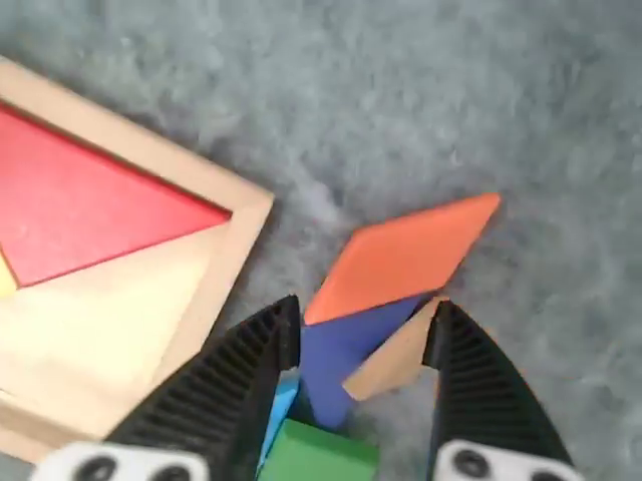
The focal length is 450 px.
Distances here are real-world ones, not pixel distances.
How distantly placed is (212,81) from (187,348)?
0.283 feet

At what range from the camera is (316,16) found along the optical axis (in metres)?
0.139

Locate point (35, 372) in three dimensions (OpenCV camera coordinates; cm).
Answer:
(-9.6, 4.7, 15.6)

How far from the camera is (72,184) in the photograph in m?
0.138

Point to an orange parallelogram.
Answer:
(401, 256)

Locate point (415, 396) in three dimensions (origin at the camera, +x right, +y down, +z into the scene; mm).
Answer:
(37, 60, 170)

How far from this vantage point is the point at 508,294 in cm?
16.3

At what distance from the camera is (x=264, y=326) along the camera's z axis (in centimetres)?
11.0

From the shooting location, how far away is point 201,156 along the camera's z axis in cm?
14.6

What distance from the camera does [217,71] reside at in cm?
14.1

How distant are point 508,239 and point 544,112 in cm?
4.3

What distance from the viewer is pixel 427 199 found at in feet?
0.503

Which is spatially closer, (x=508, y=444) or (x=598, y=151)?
(x=508, y=444)

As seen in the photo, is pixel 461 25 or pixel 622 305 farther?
pixel 622 305

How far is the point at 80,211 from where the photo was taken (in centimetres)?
14.0

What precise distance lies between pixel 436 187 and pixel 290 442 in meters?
0.101

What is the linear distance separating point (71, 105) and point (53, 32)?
25 mm
